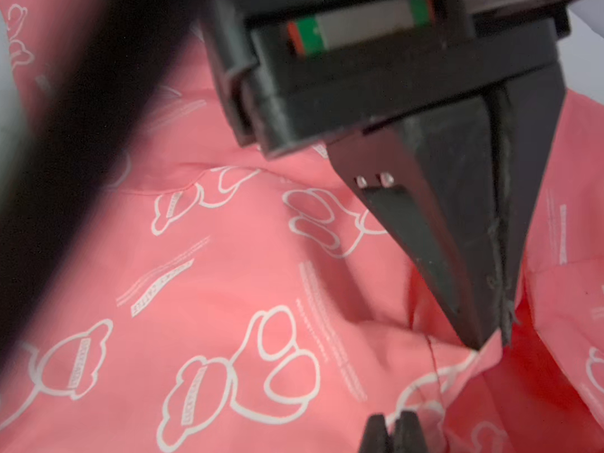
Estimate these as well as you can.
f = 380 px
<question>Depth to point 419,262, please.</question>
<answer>Depth: 123 millimeters.</answer>
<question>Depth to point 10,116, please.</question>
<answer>Depth: 305 millimeters.</answer>
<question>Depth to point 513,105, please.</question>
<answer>Depth: 81 millimeters.</answer>
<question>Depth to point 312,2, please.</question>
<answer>Depth: 72 millimeters.</answer>
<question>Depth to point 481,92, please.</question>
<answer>Depth: 82 millimeters.</answer>
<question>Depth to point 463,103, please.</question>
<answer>Depth: 78 millimeters.</answer>
